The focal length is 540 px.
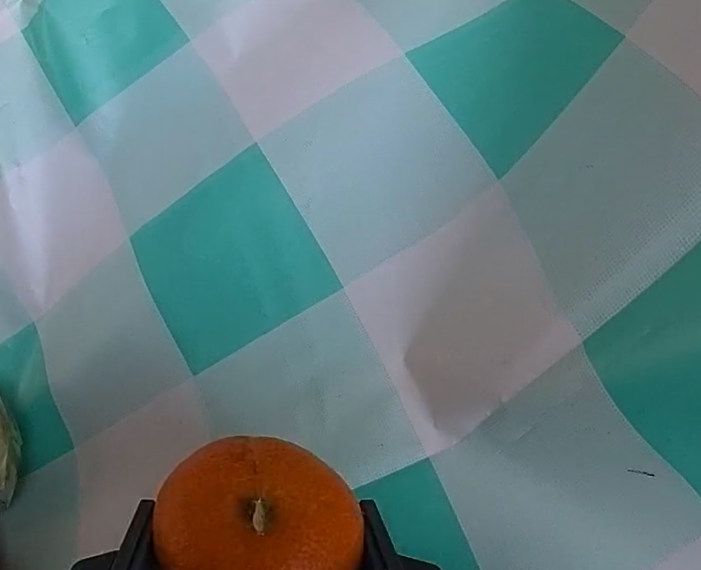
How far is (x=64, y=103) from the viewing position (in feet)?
0.609

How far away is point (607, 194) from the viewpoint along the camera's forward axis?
0.386 ft

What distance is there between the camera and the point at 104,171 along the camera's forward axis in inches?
7.38

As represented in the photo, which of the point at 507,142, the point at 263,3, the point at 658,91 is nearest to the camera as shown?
the point at 658,91

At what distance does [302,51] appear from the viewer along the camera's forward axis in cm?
17.6

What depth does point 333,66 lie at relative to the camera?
0.172 m

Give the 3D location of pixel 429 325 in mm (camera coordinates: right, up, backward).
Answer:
(23, -11, -155)

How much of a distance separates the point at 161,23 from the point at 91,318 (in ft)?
0.388

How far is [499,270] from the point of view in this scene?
0.141m

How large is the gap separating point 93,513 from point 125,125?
5.64 inches

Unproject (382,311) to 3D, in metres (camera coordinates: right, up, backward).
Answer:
(0.009, -0.008, -0.161)

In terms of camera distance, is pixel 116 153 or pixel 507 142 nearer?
pixel 507 142

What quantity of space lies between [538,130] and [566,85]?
0.64 inches

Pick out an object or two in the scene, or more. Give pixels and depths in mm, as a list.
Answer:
- orange (257, 543): 84 mm

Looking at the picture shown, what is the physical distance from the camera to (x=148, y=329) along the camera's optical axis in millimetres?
172

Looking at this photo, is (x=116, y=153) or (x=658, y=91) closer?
(x=658, y=91)

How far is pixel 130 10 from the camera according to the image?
0.596 feet
